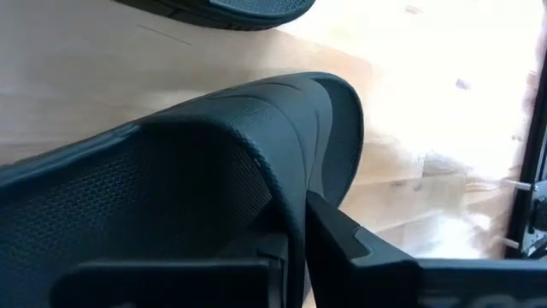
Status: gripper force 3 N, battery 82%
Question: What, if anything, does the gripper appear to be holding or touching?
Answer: The gripper appears to be touching the strap of a dark slide sandal.

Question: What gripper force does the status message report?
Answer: The reported gripper force is 3 N.

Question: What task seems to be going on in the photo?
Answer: Picking up or arranging slide sandals

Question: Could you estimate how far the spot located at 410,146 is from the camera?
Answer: ~24.4 cm

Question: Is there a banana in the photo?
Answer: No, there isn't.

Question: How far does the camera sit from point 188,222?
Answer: ~11.8 cm

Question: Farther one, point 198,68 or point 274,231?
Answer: Point 198,68

